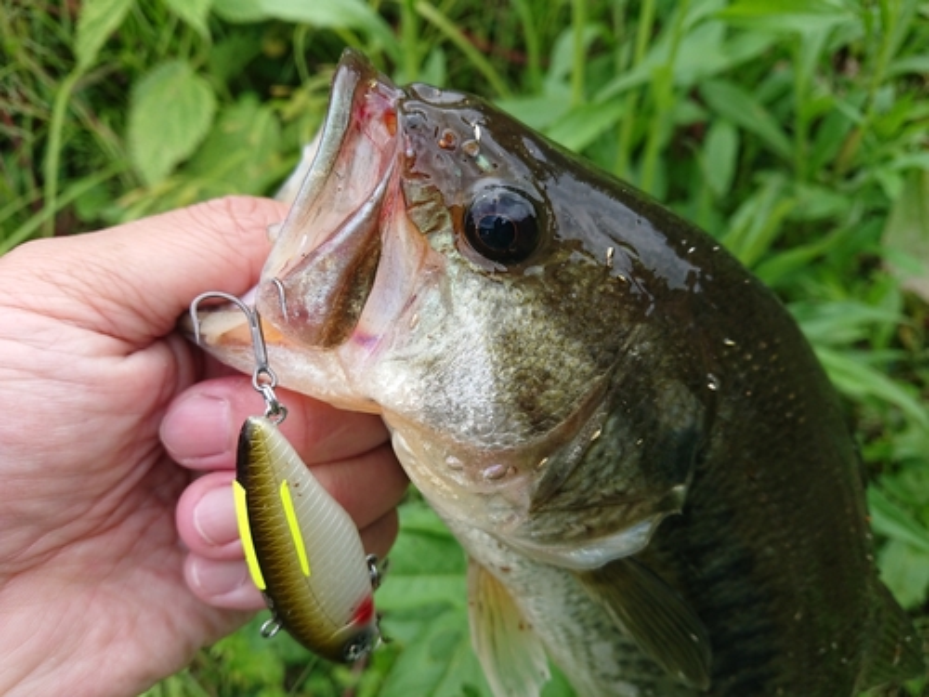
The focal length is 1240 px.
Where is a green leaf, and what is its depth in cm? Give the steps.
Location: (168, 119)
Edges: (145, 183), (188, 64)
Apparent span = sqrt((188 - 145)^2 + (183 - 64)^2) = 127 px
True span ≈ 5.0 cm
Depth = focal length * true span / apparent span = 1240 * 5.0 / 127 = 48.8 cm
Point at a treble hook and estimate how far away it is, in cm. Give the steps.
Location: (259, 348)
Edges: (210, 290), (285, 417)
Apparent span = sqrt((285 - 210)^2 + (417 - 290)^2) = 147 px
True span ≈ 3.1 cm
Depth = focal length * true span / apparent span = 1240 * 3.1 / 147 = 26.1 cm
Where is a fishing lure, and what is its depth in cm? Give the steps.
Location: (298, 530)
Edges: (212, 292), (346, 660)
Apparent span = sqrt((346 - 212)^2 + (660 - 292)^2) = 392 px
True span ≈ 8.3 cm
Depth = focal length * true span / apparent span = 1240 * 8.3 / 392 = 26.3 cm
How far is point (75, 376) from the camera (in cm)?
28.5
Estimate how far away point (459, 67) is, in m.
0.549
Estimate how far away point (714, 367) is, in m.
0.285
